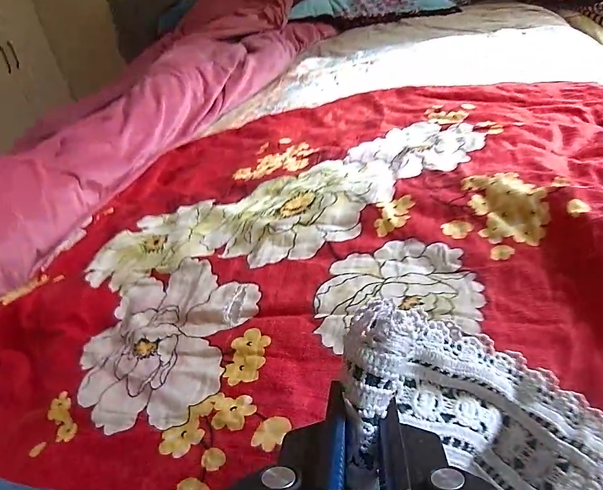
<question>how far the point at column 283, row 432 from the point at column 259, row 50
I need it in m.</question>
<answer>1.090 m</answer>
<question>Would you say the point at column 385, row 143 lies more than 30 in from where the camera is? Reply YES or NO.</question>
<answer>NO</answer>
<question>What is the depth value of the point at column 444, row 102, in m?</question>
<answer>0.514 m</answer>
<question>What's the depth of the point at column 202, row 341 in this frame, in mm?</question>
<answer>291 mm</answer>
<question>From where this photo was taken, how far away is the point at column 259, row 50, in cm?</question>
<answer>108.8 cm</answer>
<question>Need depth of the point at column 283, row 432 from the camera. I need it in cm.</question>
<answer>21.5 cm</answer>
